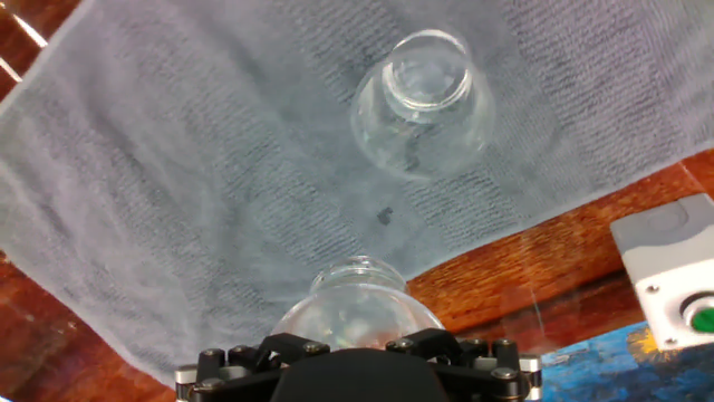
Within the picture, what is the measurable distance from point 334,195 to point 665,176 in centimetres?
25.8

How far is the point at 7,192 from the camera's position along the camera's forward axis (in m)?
0.481

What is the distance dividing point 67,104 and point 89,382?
0.350 m

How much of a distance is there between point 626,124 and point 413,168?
15.7 centimetres

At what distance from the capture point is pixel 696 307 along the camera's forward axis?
34.2 cm

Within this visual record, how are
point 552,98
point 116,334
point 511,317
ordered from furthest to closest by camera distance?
point 116,334 → point 511,317 → point 552,98

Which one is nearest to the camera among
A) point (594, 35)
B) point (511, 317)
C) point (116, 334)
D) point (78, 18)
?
point (594, 35)

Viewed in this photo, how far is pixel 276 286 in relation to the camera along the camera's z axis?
0.484 meters

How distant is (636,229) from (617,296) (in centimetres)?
8.2

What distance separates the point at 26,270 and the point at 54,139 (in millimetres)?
170

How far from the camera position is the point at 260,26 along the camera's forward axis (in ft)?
1.209

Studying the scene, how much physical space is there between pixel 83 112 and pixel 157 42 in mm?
99

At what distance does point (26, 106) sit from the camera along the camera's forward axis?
0.433m

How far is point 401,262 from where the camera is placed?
0.450m

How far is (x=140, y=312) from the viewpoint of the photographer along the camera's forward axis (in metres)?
0.527

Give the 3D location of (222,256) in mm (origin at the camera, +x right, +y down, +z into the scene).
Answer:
(-131, 45, 476)

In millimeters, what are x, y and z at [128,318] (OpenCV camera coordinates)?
(-245, 117, 533)

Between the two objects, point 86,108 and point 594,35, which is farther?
point 86,108

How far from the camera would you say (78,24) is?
1.279ft

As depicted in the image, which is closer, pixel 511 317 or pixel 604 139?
pixel 604 139

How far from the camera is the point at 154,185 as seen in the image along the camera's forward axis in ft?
1.477

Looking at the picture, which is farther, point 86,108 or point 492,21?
point 86,108

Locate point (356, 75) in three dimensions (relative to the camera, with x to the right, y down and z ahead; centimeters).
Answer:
(-0.4, -9.9, 37.5)
